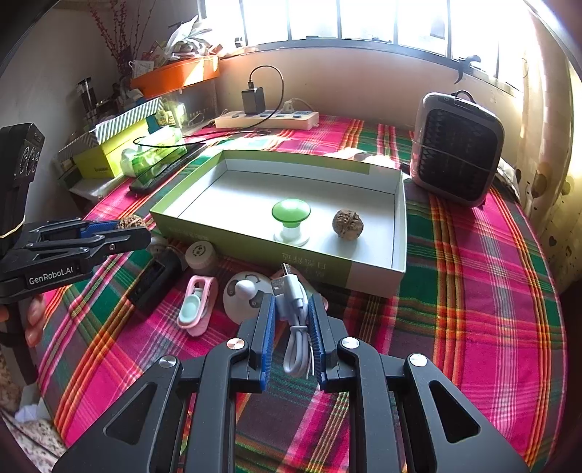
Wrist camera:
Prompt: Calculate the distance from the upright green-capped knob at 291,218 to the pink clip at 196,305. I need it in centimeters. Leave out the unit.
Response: 10.0

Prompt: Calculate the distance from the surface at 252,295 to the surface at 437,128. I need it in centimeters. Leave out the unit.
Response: 26.0

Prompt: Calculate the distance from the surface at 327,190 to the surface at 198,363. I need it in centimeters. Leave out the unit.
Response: 22.9

